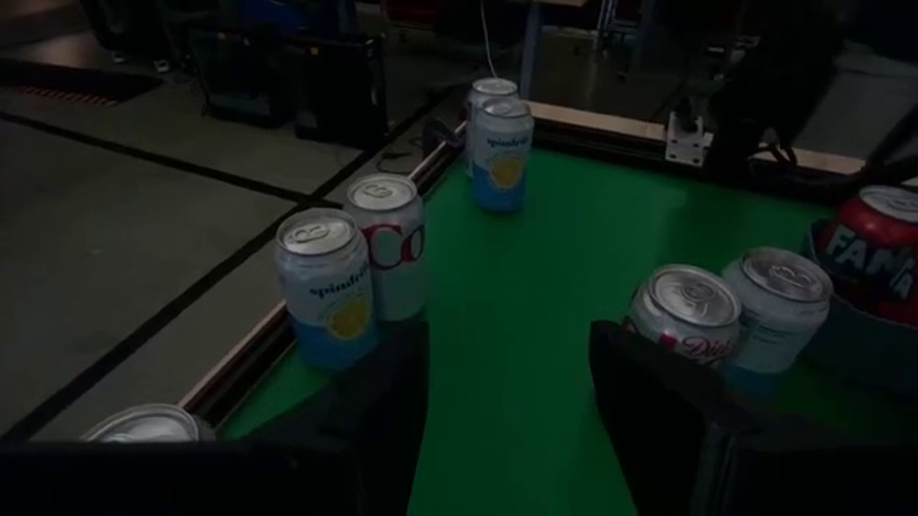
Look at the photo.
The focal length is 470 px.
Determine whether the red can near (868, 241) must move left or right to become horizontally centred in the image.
left

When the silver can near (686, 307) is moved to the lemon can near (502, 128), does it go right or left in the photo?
left

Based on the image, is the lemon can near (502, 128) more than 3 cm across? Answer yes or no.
yes

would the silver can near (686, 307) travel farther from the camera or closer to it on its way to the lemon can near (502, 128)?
farther

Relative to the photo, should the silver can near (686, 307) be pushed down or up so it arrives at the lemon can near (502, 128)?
up

